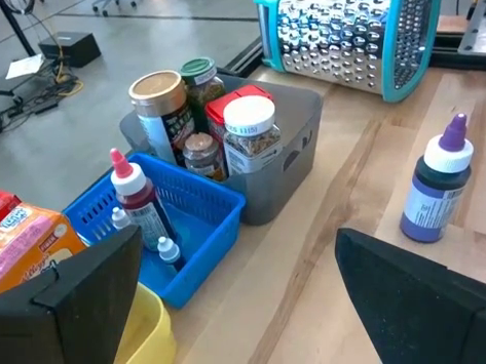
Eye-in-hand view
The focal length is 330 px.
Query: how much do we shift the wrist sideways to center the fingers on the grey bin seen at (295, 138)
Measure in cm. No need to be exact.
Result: right by 7cm
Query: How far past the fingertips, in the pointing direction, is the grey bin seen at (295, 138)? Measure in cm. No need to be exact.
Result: 20cm
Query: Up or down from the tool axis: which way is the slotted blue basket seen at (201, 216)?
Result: down
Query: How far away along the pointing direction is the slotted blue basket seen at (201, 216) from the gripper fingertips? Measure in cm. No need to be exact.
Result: 22cm
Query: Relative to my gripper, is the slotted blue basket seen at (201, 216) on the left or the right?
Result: left
